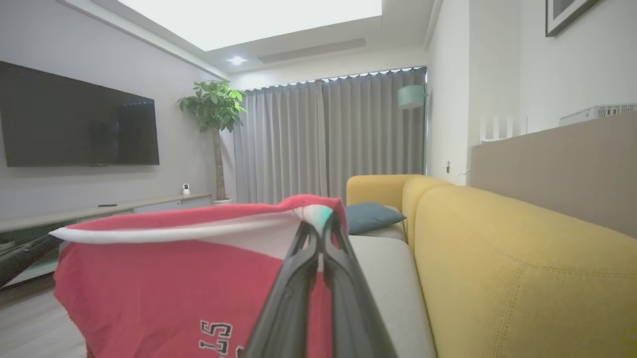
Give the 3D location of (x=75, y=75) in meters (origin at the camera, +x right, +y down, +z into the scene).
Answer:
(-2.100, -1.068, 2.006)

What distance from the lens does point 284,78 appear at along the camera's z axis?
3.74 m

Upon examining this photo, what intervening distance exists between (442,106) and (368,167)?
58.82 inches

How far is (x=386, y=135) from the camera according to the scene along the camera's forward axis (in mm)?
3502

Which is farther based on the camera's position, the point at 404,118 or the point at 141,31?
the point at 404,118

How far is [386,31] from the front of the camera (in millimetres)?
2857

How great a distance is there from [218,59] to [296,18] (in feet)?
5.12

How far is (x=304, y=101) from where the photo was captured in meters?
3.75

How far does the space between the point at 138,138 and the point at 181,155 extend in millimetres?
621

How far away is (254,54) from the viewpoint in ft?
11.12

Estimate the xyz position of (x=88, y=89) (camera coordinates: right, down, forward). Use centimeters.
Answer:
(-199.8, -95.2, 203.8)

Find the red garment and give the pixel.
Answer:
(164, 284)

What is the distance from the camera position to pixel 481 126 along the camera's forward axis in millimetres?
1431

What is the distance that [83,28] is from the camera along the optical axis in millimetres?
2048

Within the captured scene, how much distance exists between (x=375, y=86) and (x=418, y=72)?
0.58 meters

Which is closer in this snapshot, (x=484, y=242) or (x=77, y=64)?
(x=484, y=242)

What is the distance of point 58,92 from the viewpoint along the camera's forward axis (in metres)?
1.83

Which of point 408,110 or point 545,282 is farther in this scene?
point 408,110
